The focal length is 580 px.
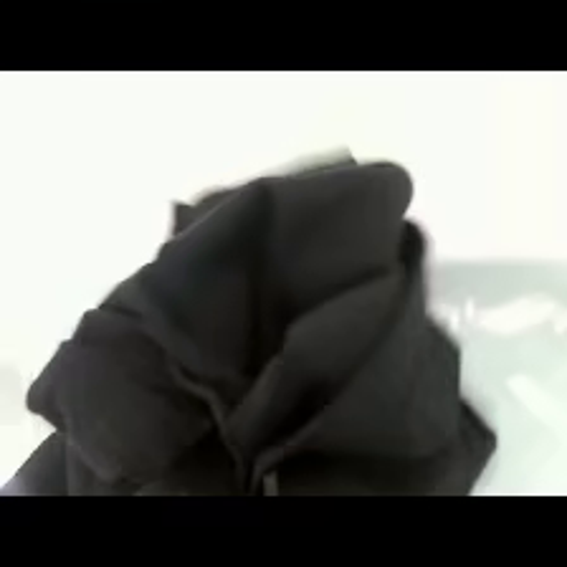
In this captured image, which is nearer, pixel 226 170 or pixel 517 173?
pixel 517 173

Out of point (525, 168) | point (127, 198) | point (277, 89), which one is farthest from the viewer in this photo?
point (127, 198)

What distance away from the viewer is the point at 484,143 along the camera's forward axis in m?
0.19

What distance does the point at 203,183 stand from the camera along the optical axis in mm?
277

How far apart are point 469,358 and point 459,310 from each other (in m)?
0.02

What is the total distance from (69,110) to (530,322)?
0.27 metres

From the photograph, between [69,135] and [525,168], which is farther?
[69,135]

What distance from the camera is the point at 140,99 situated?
29.8cm

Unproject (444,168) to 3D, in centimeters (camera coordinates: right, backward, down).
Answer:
(6.8, -20.1, -5.1)

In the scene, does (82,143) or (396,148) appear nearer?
(396,148)

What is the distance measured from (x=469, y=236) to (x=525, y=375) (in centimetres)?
5.0

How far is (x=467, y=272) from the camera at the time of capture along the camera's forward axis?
7.93 inches

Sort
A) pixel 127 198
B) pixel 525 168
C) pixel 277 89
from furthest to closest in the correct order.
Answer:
pixel 127 198
pixel 277 89
pixel 525 168

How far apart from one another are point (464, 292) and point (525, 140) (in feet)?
0.17

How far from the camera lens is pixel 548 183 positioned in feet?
0.59

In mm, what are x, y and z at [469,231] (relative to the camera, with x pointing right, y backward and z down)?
(76, -199, -29)

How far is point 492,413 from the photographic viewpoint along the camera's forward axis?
0.20 metres

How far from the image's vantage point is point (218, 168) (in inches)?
10.58

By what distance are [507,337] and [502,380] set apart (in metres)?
0.01

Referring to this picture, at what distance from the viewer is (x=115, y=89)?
310 mm

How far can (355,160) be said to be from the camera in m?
0.22

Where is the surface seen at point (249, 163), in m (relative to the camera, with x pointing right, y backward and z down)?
(0.001, -0.257, -0.067)
